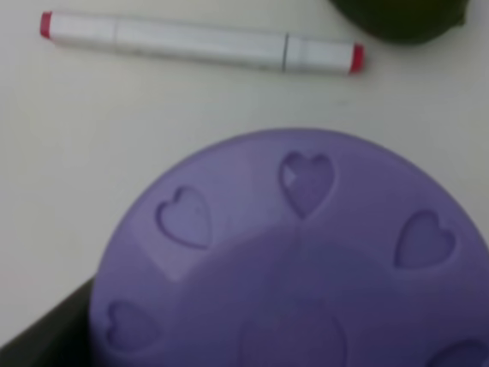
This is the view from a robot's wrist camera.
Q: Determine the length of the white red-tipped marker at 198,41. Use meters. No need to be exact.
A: Roughly 0.15 meters
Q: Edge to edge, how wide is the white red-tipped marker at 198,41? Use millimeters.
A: Roughly 16 millimeters
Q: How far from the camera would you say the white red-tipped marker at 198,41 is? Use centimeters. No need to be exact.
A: Roughly 24 centimeters
